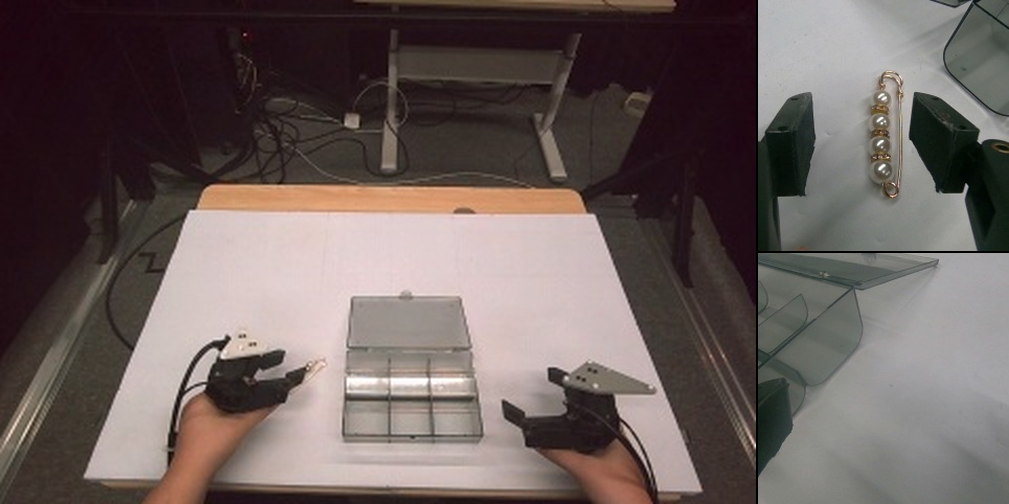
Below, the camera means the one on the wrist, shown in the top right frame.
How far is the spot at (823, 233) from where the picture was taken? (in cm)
Maybe 9.5cm.
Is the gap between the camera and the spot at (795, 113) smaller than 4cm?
No
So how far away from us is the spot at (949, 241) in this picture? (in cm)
Roughly 10.9cm from the viewpoint.
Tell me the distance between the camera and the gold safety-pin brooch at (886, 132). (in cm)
About 12.3cm.
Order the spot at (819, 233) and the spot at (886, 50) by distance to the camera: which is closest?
The closer one is the spot at (819, 233).
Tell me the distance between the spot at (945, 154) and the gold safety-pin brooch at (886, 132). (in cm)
roughly 4.8cm
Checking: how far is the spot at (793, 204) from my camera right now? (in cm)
Approximately 9.6cm.
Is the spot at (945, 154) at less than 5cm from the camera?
No
